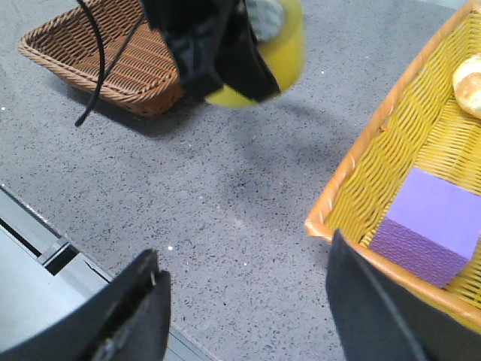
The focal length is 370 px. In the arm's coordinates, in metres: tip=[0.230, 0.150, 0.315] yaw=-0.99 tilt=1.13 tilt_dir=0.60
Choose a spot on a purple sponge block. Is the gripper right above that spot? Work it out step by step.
Purple sponge block: pixel (428, 233)
Where the gripper would land: below the image
Gap right in the image ~ 0.121 m
Gap up in the image ~ 0.091 m
Image right, in the arm's axes = (cos(yaw), sin(yaw)) = (cos(-0.99), sin(-0.99)) = (0.549, -0.836)
Image up, in the arm's axes = (-sin(yaw), cos(yaw)) = (0.836, 0.549)
Move = gap right * image right + gap up * image up = 0.121 * (0.549, -0.836) + 0.091 * (0.836, 0.549) = (0.143, -0.051) m
New position = tip + move = (0.230, 0.150) + (0.143, -0.051) = (0.373, 0.099) m
Distance to move = sqrt(0.143**2 + (-0.051)**2) = 0.152 m
Lined up (within 0.02 m)? 0.152 >= 0.02, so no
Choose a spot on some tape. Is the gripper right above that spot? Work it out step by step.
Tape: pixel (282, 52)
Where the gripper would land: below the image
Gap right in the image ~ 0.031 m
Gap up in the image ~ 0.217 m
Image right, in the arm's axes = (cos(yaw), sin(yaw)) = (cos(-0.99), sin(-0.99)) = (0.549, -0.836)
Image up, in the arm's axes = (-sin(yaw), cos(yaw)) = (0.836, 0.549)
Move = gap right * image right + gap up * image up = 0.031 * (0.549, -0.836) + 0.217 * (0.836, 0.549) = (0.198, 0.093) m
New position = tip + move = (0.230, 0.150) + (0.198, 0.093) = (0.428, 0.243) m
Distance to move = sqrt(0.198**2 + 0.093**2) = 0.219 m
Lined up (within 0.02 m)? 0.219 >= 0.02, so no
